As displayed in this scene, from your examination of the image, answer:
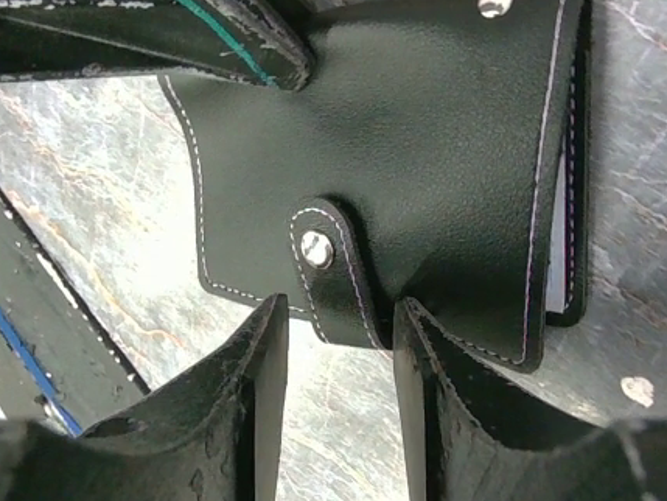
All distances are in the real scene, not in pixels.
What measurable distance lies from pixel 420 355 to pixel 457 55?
62 mm

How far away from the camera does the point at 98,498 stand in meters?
0.043

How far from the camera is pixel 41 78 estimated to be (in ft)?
0.431

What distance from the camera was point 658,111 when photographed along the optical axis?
0.113 metres

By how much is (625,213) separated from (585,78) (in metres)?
0.028

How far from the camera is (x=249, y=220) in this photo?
17.0 cm

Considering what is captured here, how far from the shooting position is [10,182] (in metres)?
0.269

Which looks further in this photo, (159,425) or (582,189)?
(582,189)

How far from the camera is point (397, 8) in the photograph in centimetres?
13.2

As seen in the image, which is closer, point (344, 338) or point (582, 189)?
point (582, 189)

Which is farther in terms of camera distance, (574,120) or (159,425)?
(574,120)

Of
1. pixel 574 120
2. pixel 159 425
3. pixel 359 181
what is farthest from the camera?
pixel 359 181

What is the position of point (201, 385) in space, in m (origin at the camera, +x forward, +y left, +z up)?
(0.092, 0.020, -0.020)

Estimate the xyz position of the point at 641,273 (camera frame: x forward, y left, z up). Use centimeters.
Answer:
(12.2, -6.3, -0.5)

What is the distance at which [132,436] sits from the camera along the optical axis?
0.232 ft

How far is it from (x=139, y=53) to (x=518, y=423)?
11.2 centimetres

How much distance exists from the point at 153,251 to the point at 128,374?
0.062 meters

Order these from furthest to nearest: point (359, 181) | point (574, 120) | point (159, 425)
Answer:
point (359, 181) > point (574, 120) > point (159, 425)

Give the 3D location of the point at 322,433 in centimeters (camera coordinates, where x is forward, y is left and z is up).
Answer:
(19.2, 0.3, -5.7)

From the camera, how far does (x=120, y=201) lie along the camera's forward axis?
22.3 centimetres

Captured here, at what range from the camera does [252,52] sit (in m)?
0.134

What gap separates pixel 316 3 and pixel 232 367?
96 mm

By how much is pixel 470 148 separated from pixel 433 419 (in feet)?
0.207
